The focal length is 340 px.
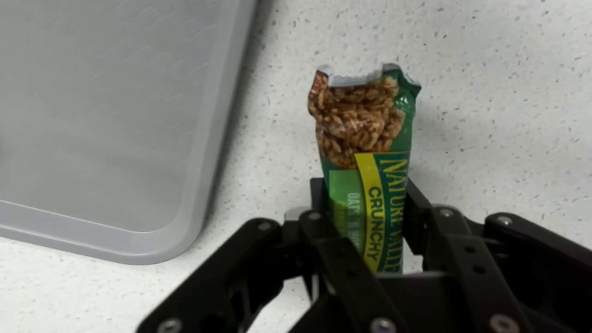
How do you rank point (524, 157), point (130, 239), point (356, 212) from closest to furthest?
point (356, 212)
point (524, 157)
point (130, 239)

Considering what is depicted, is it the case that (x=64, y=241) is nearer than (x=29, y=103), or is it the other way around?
(x=29, y=103)

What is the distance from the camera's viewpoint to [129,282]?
0.293m

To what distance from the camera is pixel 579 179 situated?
0.245m

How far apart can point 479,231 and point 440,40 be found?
0.416ft

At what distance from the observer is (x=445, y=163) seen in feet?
0.790

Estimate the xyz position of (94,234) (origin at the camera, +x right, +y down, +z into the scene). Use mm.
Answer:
(-157, 55, 259)

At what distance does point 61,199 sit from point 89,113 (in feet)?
0.255

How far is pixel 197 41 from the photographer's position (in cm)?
20.2

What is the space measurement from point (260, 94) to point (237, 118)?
2.3 centimetres

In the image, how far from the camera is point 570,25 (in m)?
0.200

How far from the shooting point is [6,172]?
0.793ft

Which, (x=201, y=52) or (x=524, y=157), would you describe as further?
(x=524, y=157)

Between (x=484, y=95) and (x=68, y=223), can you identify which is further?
(x=68, y=223)

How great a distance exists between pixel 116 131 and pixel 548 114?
0.289 m

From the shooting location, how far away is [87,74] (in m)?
0.210

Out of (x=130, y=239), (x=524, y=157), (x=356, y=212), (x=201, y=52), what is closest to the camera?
(x=356, y=212)

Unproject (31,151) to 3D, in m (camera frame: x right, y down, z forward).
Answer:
(-0.186, -0.008, 0.234)

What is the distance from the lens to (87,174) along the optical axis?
24.2 centimetres

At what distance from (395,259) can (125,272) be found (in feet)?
0.791

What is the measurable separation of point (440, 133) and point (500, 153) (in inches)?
1.86

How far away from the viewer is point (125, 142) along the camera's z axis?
231 mm

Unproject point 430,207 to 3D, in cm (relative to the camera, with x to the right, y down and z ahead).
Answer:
(5.1, 1.7, 13.1)
